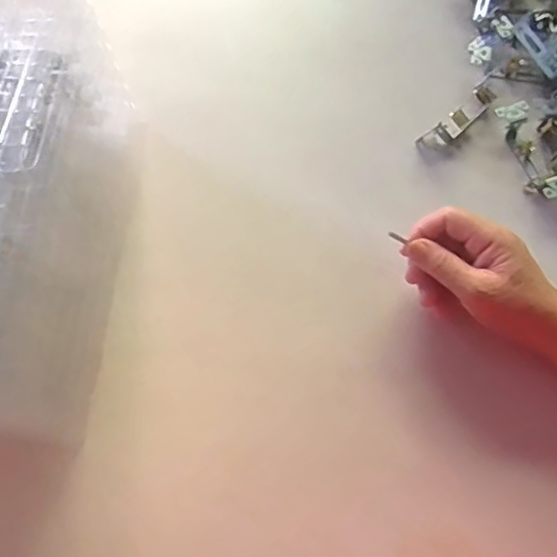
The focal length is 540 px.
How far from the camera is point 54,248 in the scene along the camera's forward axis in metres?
0.400

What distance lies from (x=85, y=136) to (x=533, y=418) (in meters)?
0.436

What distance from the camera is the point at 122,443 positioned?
0.441m

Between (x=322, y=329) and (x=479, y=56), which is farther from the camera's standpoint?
(x=479, y=56)

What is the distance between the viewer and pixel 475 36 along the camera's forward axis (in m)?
0.588

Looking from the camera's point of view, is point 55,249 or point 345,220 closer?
point 55,249

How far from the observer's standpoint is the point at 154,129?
0.564 metres

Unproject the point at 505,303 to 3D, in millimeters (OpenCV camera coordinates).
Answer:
(170, 19, 413)

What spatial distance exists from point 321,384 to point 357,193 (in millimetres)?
191

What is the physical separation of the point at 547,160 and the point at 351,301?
24.4 cm

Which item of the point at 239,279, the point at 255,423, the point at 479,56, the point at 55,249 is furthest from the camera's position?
the point at 479,56

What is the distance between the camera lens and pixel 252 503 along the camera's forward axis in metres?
0.431

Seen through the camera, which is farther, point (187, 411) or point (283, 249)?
point (283, 249)

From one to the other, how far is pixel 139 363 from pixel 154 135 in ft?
0.791

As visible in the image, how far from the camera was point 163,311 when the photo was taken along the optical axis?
0.487m

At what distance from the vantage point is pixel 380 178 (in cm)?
54.3

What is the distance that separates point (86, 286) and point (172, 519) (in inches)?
7.76

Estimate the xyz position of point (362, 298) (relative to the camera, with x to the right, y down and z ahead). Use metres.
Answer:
(0.074, 0.018, 0.483)

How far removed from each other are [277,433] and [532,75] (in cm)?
44.9

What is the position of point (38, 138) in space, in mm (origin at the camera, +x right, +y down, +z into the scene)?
(-169, -98, 377)

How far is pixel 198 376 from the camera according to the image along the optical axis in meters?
0.466

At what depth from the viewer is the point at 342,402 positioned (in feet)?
1.520

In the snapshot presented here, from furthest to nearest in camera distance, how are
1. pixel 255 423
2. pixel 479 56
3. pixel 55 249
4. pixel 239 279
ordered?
pixel 479 56 → pixel 239 279 → pixel 255 423 → pixel 55 249
